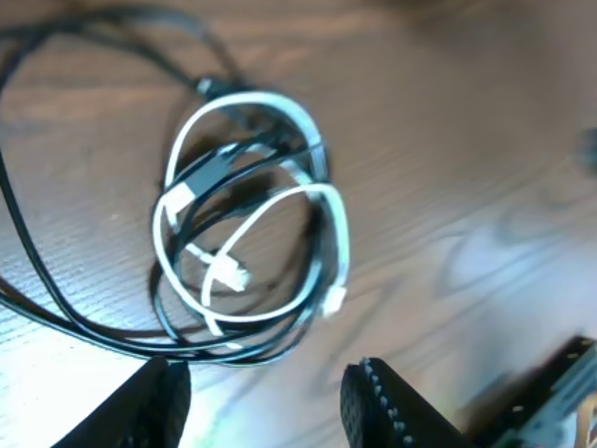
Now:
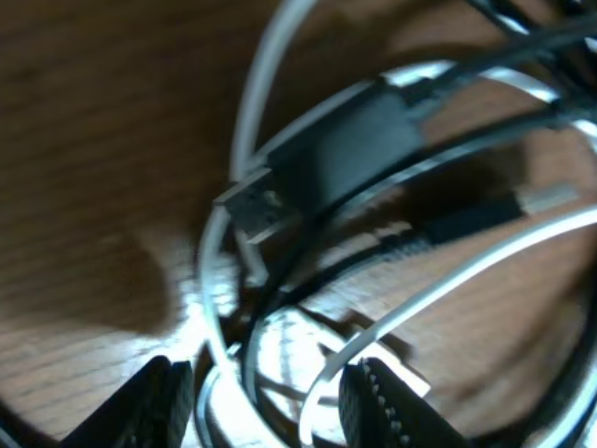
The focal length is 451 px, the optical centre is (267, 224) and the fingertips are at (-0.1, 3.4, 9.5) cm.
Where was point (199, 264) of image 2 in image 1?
[153, 224]
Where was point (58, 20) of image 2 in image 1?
[100, 131]
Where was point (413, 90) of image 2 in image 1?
[226, 153]
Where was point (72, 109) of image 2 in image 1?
[103, 164]
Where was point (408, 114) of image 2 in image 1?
[225, 161]
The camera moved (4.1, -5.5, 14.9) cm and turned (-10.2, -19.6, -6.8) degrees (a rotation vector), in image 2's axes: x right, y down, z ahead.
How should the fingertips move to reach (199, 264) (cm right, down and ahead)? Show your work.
In image 1: (153, 224)
Lens distortion: small
With the camera's turn undone = (153, 224) rotated by (10.2, 19.6, 6.8) degrees = (315, 139)
Parallax in y = 139 - 264 = -125 px
Pixels from centre = 139 - 224 = -85 px
Depth = (focal length × move down - pixels from centre × move ahead) / parallax = (451 × (-5.5) - (-85) × 14.9) / (-125) = (-2480.5 - (-1266.5)) / (-125) = -1214 / (-125) = 9.7 cm
Right of the camera = (x - centre x) × depth / focal length = (199 - 267) × 9.7 / 451 = -1.5 cm
Down from the camera = (y - centre y) × depth / focal length = (264 - 224) × 9.7 / 451 = 0.9 cm
Offset = (right, down, depth) - fingertips = (-1.5, 0.9, 9.7) - (-0.1, 3.4, 9.5) = (-1.4, -2.5, 0.2) cm
Between the fingers? no
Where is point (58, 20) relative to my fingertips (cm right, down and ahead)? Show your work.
In image 1: (100, 131)
Lens distortion: small
With the camera's turn undone = (100, 131) rotated by (10.2, 19.6, 6.8) degrees = (274, 41)
Parallax in x = 274 - 58 = 216 px
Pixels from centre = 274 - 267 = 7 px
Depth = (focal length × move right - pixels from centre × move ahead) / parallax = (451 × 4.1 - 7 × 14.9) / 216 = (1849.1 - 104.3) / 216 = 1744.8 / 216 = 8.1 cm
Right of the camera = (x - centre x) × depth / focal length = (58 - 267) × 8.1 / 451 = -3.8 cm
Down from the camera = (y - centre y) × depth / focal length = (20 - 224) × 8.1 / 451 = -3.7 cm
Offset = (right, down, depth) - fingertips = (-3.8, -3.7, 8.1) - (-0.1, 3.4, 9.5) = (-3.7, -7.1, -1.4) cm
Between the fingers? no
